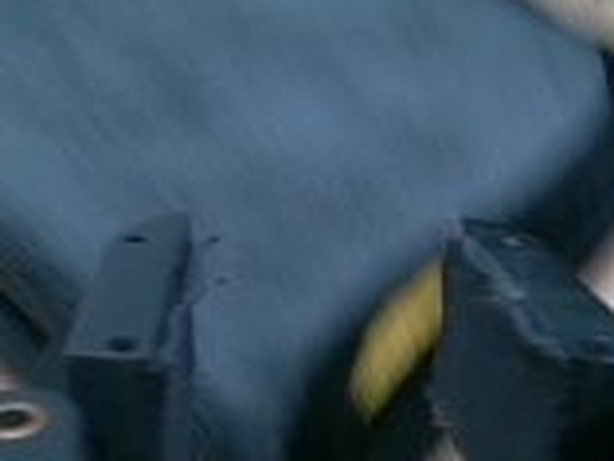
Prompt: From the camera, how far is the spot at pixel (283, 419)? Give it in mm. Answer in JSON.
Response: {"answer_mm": 140}

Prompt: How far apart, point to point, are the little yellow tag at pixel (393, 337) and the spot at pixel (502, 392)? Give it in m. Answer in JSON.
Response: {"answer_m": 0.074}

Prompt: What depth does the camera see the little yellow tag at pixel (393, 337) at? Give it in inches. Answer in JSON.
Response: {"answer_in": 6.4}

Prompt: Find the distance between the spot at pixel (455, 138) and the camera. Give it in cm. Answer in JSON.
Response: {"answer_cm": 21.0}

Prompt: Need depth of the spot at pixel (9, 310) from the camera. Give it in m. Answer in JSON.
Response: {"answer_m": 0.147}

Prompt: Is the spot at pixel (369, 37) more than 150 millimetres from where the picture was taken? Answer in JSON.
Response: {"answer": true}

